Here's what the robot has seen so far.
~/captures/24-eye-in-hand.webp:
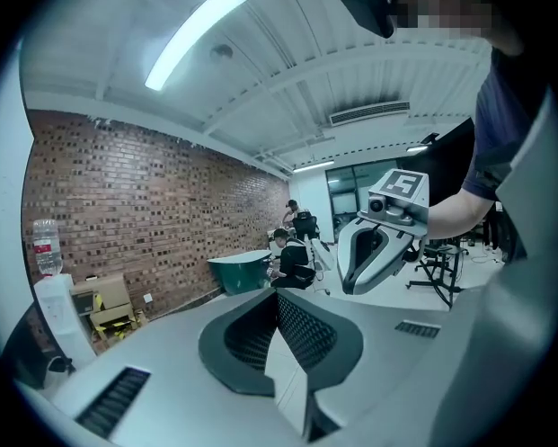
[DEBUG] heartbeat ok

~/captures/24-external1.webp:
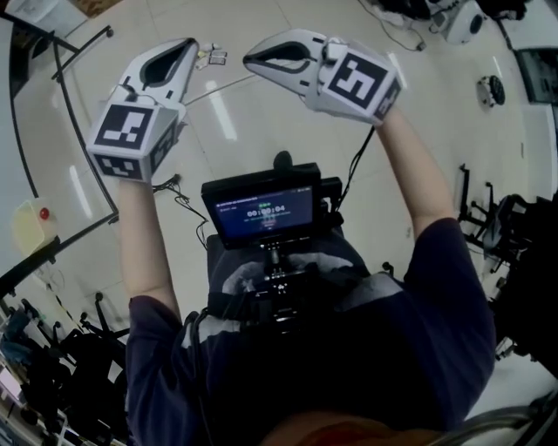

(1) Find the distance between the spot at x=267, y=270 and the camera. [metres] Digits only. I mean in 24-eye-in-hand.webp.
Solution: 2.10
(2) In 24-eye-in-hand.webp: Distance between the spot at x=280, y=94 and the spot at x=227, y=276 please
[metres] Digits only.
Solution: 2.73
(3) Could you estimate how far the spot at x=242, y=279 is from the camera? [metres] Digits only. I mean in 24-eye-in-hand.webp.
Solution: 1.77
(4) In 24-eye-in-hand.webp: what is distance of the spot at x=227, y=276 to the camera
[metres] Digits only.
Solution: 1.73
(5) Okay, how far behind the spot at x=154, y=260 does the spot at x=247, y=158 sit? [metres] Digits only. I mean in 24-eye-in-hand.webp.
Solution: 1.67
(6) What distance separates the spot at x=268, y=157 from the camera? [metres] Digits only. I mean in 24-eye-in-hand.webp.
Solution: 3.07
